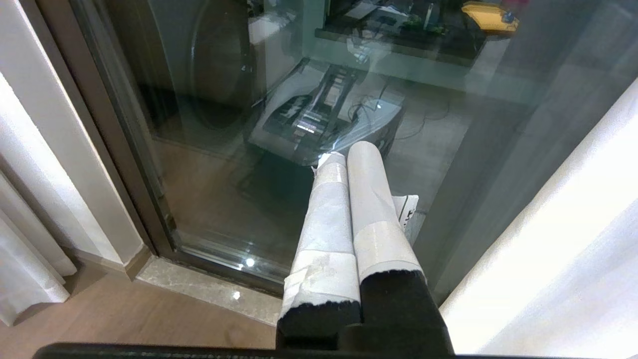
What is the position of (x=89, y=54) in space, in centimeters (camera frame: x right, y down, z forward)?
(-42.7, -23.7, 58.9)

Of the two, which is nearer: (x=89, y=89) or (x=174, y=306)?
(x=89, y=89)

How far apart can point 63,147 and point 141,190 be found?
7.86 inches

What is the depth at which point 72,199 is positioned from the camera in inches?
31.15

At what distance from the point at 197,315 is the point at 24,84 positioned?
0.69m

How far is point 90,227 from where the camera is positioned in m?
0.87

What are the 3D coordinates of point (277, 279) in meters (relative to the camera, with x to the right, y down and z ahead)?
(-0.122, 0.291, 0.952)

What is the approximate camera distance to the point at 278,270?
94.5 centimetres

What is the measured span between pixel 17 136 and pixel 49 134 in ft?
0.26

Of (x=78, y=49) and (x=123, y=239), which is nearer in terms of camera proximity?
(x=78, y=49)

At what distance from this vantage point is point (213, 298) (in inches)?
37.51

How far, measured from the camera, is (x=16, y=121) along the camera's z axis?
63.4 cm

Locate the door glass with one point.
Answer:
(210, 150)

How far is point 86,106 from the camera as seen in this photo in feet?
2.25

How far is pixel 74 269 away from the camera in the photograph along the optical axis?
3.273ft

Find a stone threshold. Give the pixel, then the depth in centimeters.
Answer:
[199,286], 98.0 centimeters

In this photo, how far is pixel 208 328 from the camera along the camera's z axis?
0.89m

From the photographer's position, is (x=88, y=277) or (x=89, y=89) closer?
(x=89, y=89)

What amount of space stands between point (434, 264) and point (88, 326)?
3.143 ft
